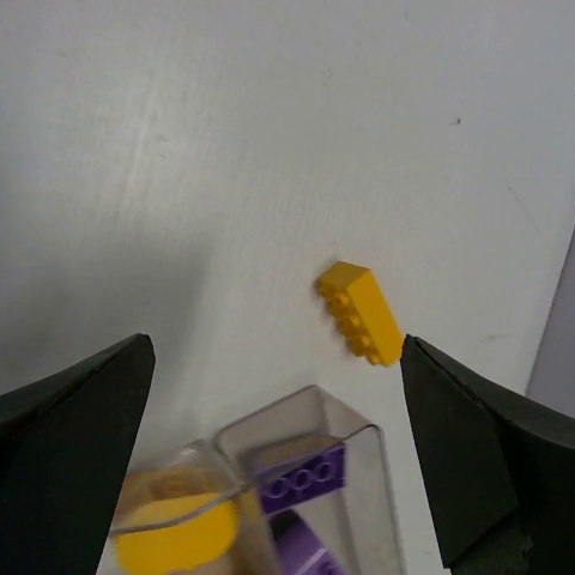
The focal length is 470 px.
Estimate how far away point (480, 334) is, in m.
0.371
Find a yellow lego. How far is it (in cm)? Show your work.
Position in the image: (349, 286)
Endpoints: (335, 264), (389, 365)
Size in pixels = √((389 - 335)² + (365 - 264)²) = 115 px
Physical size ≈ 6.9 cm
Distance from the camera = focal length × physical size / size in pixels = 470 × 6.9 / 115 = 28.2 cm
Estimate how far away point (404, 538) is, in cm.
37.8
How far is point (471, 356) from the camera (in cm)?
37.0
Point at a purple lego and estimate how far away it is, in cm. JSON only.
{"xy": [303, 556], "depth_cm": 27.8}
